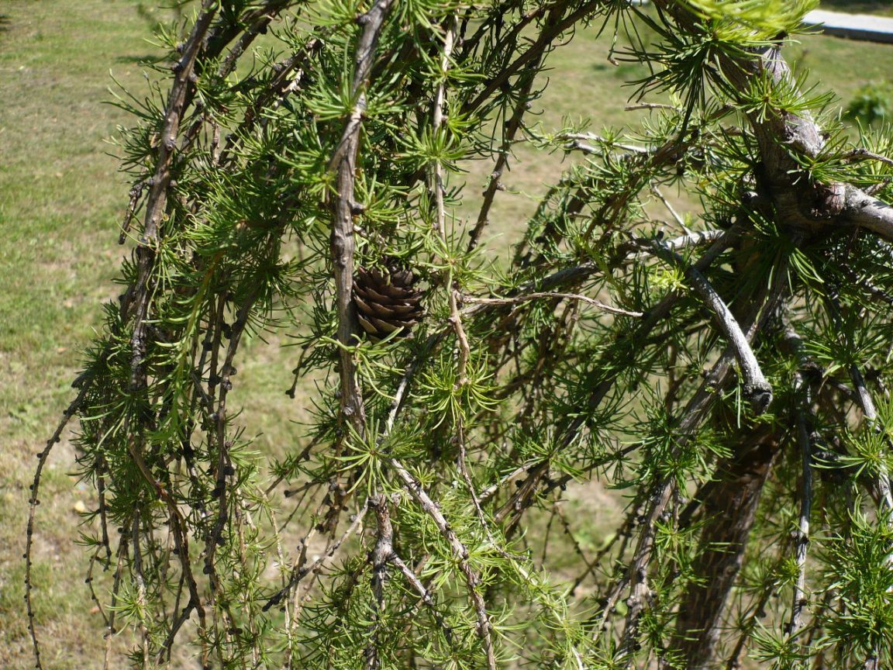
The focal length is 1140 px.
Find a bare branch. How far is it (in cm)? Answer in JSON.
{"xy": [547, 295], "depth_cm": 46.4}
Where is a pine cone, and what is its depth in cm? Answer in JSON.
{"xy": [387, 301], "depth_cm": 44.4}
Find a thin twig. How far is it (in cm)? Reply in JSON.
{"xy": [732, 334], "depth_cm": 50.5}
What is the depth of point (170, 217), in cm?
47.5
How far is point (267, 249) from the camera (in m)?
0.461
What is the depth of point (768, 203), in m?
0.534
